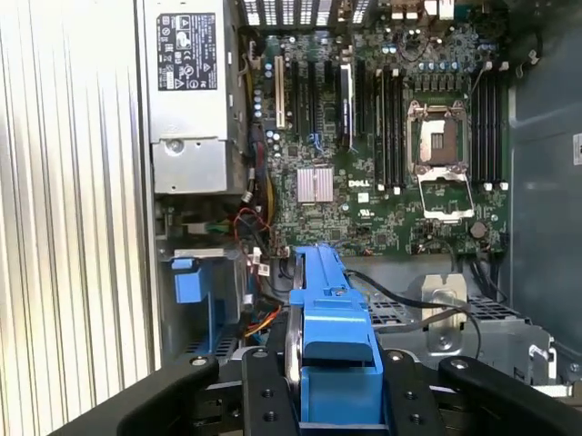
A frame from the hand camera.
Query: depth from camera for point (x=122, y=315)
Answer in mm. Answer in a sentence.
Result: Point (x=122, y=315) lies at roughly 490mm from the camera.
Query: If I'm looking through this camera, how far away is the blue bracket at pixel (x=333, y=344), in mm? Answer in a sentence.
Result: Relative to the camera, the blue bracket at pixel (x=333, y=344) sits at a depth of 99mm.
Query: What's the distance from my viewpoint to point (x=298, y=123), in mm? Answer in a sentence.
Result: In camera coordinates, point (x=298, y=123) has a depth of 452mm.
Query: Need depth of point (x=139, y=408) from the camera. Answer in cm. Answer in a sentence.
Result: In camera coordinates, point (x=139, y=408) has a depth of 8.5cm.
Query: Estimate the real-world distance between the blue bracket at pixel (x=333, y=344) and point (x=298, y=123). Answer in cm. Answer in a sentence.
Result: The real-world distance between the blue bracket at pixel (x=333, y=344) and point (x=298, y=123) is approximately 38.7cm.
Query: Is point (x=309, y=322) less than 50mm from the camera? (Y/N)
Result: N
